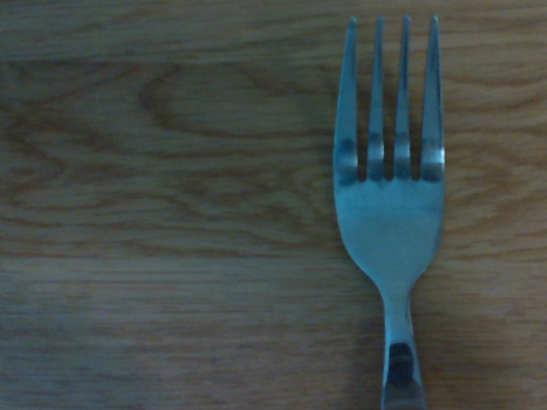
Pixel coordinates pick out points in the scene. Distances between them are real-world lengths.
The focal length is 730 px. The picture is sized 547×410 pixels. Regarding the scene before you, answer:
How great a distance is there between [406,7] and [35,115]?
0.100 m

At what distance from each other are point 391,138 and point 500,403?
0.226ft

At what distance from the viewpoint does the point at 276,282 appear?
181 millimetres

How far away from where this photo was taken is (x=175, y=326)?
18.0 centimetres

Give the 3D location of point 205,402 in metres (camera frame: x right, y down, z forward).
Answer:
(-0.016, 0.047, 0.178)

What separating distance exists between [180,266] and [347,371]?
0.158 feet

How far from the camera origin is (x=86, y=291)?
182 mm

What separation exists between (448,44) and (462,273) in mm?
59

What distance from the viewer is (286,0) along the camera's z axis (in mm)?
191

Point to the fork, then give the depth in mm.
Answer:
(392, 209), 176 mm

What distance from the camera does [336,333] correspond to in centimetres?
17.8

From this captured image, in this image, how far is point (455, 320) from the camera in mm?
177

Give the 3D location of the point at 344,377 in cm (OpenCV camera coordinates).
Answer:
(1.7, 4.1, 17.7)

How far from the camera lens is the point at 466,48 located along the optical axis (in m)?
0.186

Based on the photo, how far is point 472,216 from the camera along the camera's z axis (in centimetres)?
18.0
